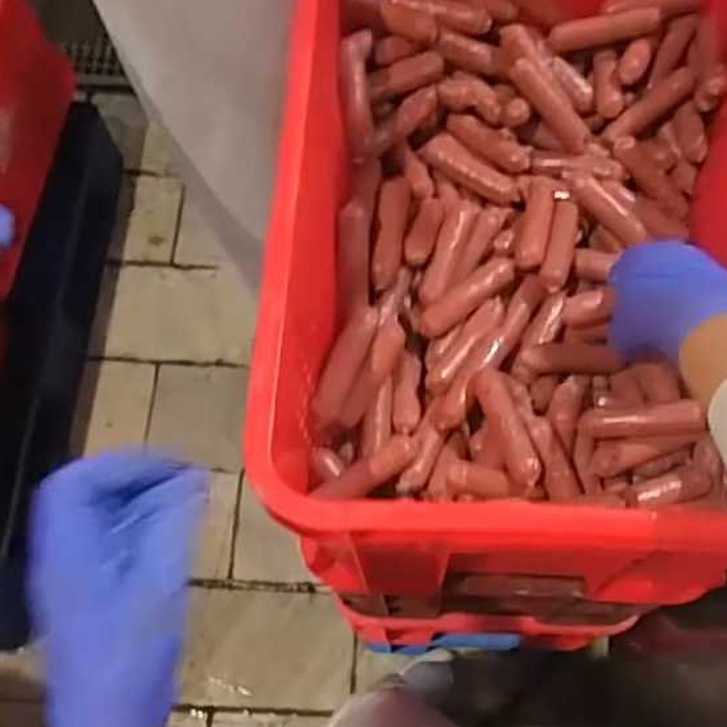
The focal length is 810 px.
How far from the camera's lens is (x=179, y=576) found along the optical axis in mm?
352

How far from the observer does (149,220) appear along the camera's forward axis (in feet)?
5.800

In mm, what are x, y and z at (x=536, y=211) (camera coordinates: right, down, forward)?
(142, -120, 662)

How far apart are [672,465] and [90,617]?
42.7 centimetres

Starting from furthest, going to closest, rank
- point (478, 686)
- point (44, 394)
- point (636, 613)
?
point (44, 394) > point (478, 686) > point (636, 613)

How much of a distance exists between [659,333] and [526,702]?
94.6 centimetres

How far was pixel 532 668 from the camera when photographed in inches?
49.35

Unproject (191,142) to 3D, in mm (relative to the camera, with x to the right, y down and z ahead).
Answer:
(-168, -216, 868)

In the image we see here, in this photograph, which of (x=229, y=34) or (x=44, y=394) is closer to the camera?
(x=229, y=34)

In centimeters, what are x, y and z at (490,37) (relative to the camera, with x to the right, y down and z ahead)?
(11.1, -27.3, 72.0)

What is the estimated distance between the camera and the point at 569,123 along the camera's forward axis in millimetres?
690

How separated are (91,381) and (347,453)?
1124mm

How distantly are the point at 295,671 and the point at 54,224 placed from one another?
903mm

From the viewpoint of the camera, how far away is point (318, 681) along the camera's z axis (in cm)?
133.5

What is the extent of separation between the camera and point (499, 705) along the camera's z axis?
4.174 feet

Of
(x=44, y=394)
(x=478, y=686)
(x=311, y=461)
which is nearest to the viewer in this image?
(x=311, y=461)

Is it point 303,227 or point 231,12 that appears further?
point 231,12

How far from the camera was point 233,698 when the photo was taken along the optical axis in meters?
1.339

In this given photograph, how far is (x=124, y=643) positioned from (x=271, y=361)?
191 mm

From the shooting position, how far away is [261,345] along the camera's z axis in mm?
479

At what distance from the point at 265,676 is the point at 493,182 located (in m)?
0.983

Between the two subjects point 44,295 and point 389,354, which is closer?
point 389,354

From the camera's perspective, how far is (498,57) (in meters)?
0.720
